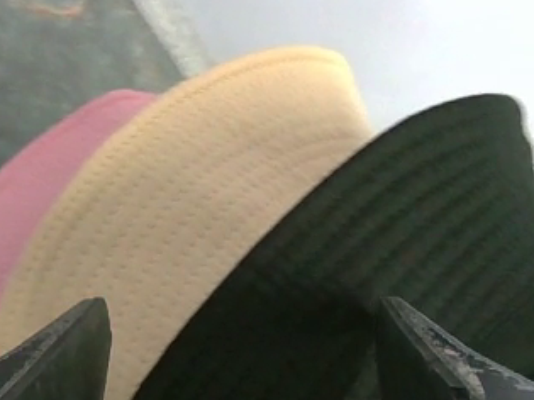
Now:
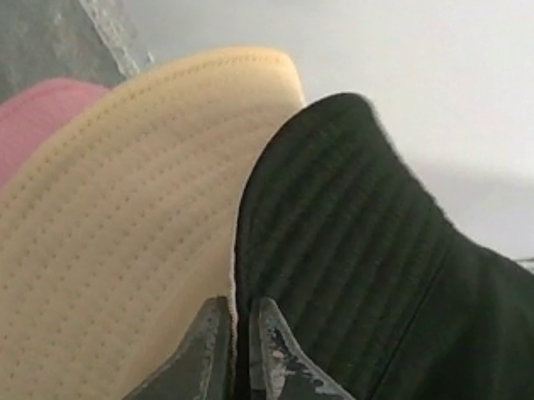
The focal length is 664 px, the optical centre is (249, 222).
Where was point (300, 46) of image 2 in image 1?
[373, 64]
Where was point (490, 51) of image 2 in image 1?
out of view
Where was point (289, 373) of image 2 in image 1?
on the gripper
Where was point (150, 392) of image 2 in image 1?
on the gripper
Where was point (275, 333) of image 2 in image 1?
on the gripper
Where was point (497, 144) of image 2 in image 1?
out of view
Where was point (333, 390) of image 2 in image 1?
on the gripper
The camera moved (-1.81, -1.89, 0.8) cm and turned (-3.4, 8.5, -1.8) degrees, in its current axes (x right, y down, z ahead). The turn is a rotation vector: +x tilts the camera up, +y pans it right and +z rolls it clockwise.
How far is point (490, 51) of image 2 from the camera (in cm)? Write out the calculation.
In image 1: out of view, so can't triangulate
Depth by eye ≈ 59.0 cm
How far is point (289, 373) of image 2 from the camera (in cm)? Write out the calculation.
In image 1: it moves with the camera, so can't triangulate
Depth by eye ≈ 9.8 cm
